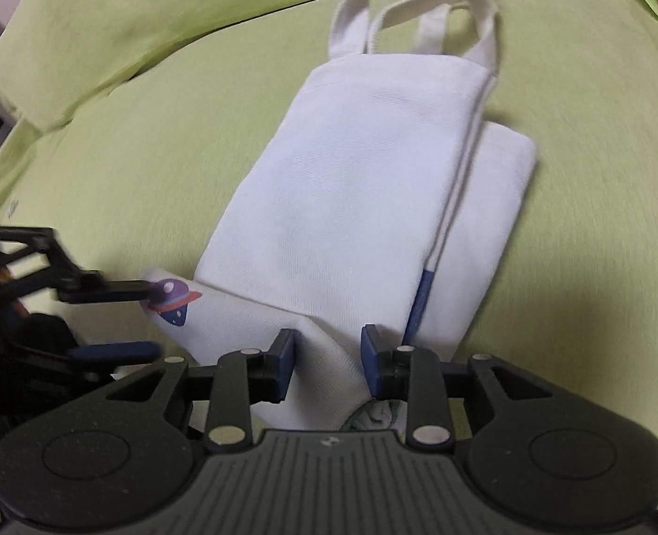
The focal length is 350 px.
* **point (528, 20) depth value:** 9 inches
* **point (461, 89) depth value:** 7 inches
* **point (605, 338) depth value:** 5 inches
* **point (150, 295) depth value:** 8 inches
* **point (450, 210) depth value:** 6 inches
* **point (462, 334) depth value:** 6 inches
